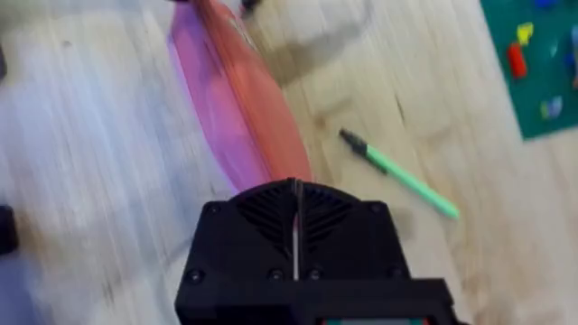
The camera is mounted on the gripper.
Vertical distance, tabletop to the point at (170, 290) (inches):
0
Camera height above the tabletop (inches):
13
